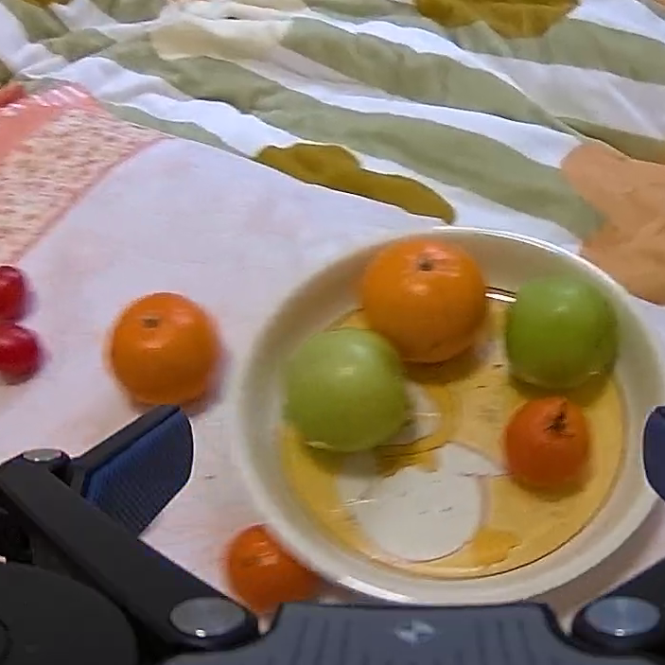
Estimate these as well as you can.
| the small orange at (420, 288) width (real) | 2.3 inches |
| estimated depth of the bowl at (320, 301) | 13.9 inches |
| distance camera to the small orange at (420, 288) | 12.6 inches |
